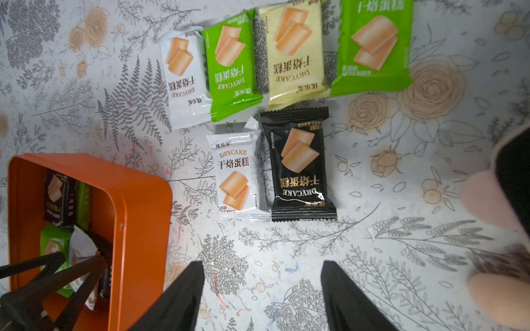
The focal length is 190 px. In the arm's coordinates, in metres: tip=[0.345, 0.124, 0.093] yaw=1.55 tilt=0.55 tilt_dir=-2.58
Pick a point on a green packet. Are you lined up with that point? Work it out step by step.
Green packet: at (229, 38)
Where the gripper would land: (290, 223)
Error right in the image ≈ -0.050 m
Error up in the image ≈ 0.152 m
Image right, in the arm's axes = (cos(yaw), sin(yaw)) = (cos(1.55), sin(1.55)) = (0.021, 1.000)
Image up, in the arm's axes = (-sin(yaw), cos(yaw)) = (-1.000, 0.021)
Move = error right · image right + error up · image up = -0.050 · (0.021, 1.000) + 0.152 · (-1.000, 0.021) = (-0.153, -0.047) m
Target = tip + move = (0.345, 0.124) + (-0.153, -0.047) = (0.192, 0.077) m
Distance to move = √((-0.153)² + (-0.047)²) = 0.160 m
Lined up (within 0.02 m)? 0.160 ≥ 0.02, so no
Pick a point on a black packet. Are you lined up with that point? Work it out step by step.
Black packet: at (302, 202)
Where the gripper would land: (290, 223)
Error right in the image ≈ 0.013 m
Error up in the image ≈ 0.021 m
Image right, in the arm's axes = (cos(yaw), sin(yaw)) = (cos(1.55), sin(1.55)) = (0.021, 1.000)
Image up, in the arm's axes = (-sin(yaw), cos(yaw)) = (-1.000, 0.021)
Move = error right · image right + error up · image up = 0.013 · (0.021, 1.000) + 0.021 · (-1.000, 0.021) = (-0.021, 0.013) m
Target = tip + move = (0.345, 0.124) + (-0.021, 0.013) = (0.324, 0.137) m
Distance to move = √((-0.021)² + 0.013²) = 0.025 m
Lined up (within 0.02 m)? 0.025 ≥ 0.02, so no
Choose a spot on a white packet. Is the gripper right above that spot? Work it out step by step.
White packet: at (185, 62)
Where the gripper would land: (290, 223)
Error right in the image ≈ -0.098 m
Error up in the image ≈ 0.140 m
Image right, in the arm's axes = (cos(yaw), sin(yaw)) = (cos(1.55), sin(1.55)) = (0.021, 1.000)
Image up, in the arm's axes = (-sin(yaw), cos(yaw)) = (-1.000, 0.021)
Move = error right · image right + error up · image up = -0.098 · (0.021, 1.000) + 0.140 · (-1.000, 0.021) = (-0.142, -0.095) m
Target = tip + move = (0.345, 0.124) + (-0.142, -0.095) = (0.203, 0.029) m
Distance to move = √((-0.142)² + (-0.095)²) = 0.171 m
Lined up (within 0.02 m)? 0.171 ≥ 0.02, so no
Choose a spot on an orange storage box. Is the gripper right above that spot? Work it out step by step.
Orange storage box: at (131, 195)
Where the gripper would land: (290, 223)
Error right in the image ≈ -0.138 m
Error up in the image ≈ 0.022 m
Image right, in the arm's axes = (cos(yaw), sin(yaw)) = (cos(1.55), sin(1.55)) = (0.021, 1.000)
Image up, in the arm's axes = (-sin(yaw), cos(yaw)) = (-1.000, 0.021)
Move = error right · image right + error up · image up = -0.138 · (0.021, 1.000) + 0.022 · (-1.000, 0.021) = (-0.025, -0.138) m
Target = tip + move = (0.345, 0.124) + (-0.025, -0.138) = (0.320, -0.014) m
Distance to move = √((-0.025)² + (-0.138)²) = 0.140 m
Lined up (within 0.02 m)? 0.140 ≥ 0.02, so no
